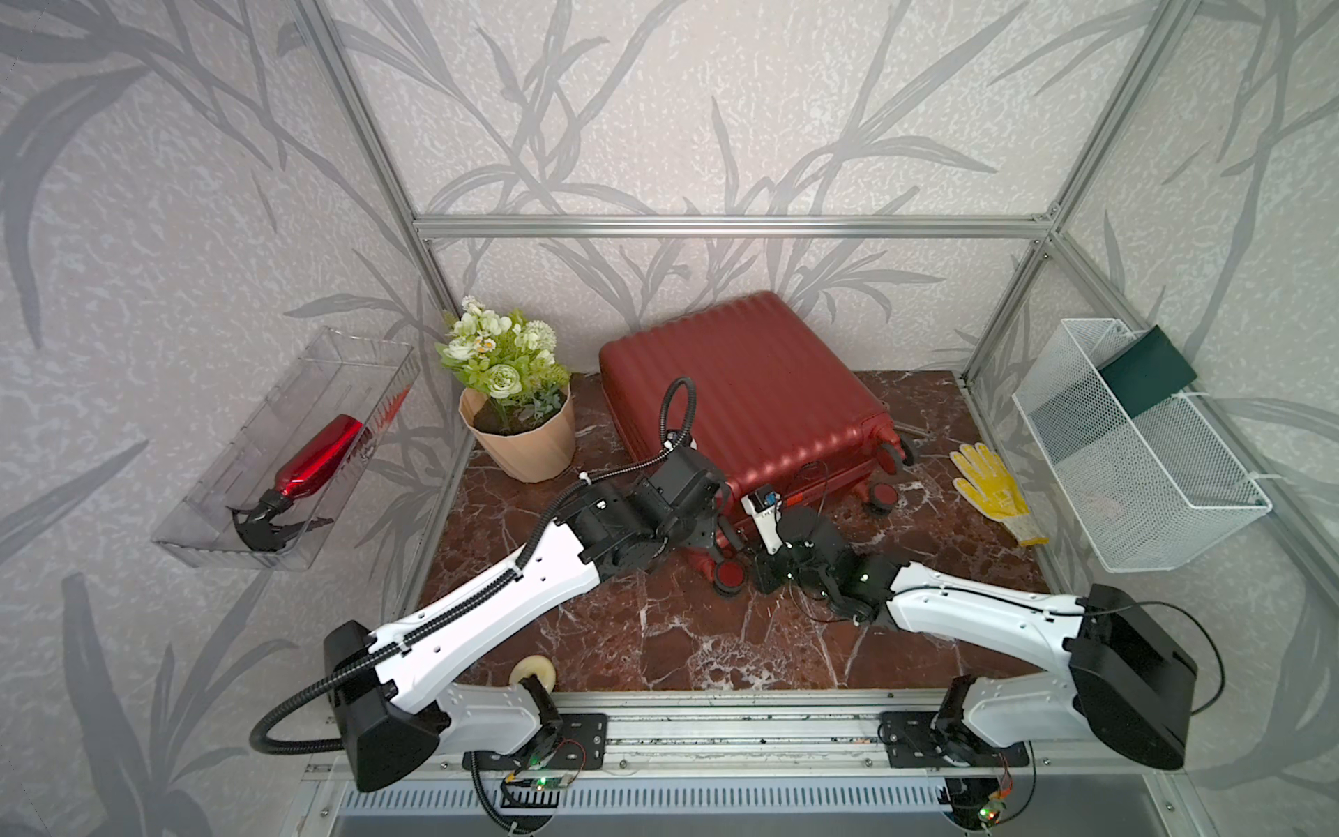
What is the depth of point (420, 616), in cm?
42.4
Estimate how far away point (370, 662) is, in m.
0.389
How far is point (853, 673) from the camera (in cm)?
81.1
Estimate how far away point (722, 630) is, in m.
0.857
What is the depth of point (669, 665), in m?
0.822
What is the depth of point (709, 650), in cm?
83.7
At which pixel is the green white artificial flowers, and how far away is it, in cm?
(524, 381), 86.2 cm
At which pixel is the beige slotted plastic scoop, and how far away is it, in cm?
(909, 406), 117.8 cm
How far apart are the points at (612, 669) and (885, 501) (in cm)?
56.2
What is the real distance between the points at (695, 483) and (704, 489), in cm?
1.2
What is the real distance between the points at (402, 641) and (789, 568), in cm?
46.2
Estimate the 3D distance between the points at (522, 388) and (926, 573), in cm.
65.8
